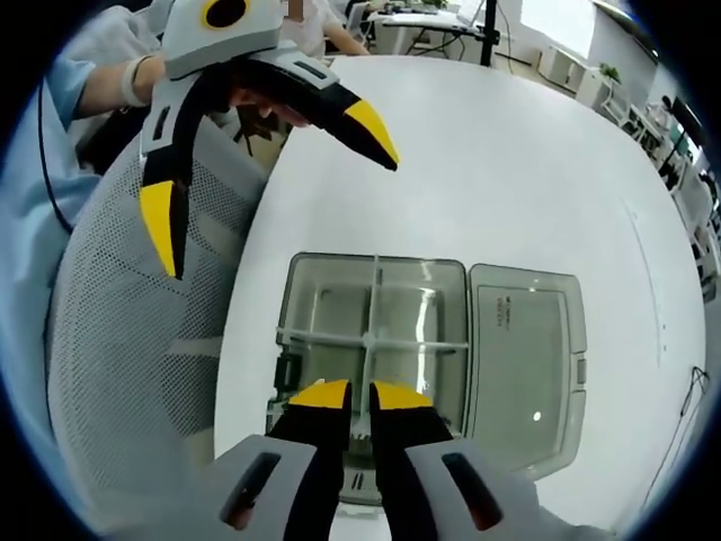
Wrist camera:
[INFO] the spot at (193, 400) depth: 0.19 meters
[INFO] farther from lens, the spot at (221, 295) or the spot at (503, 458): The spot at (221, 295)
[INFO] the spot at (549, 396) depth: 0.12 meters
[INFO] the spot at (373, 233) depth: 0.21 meters
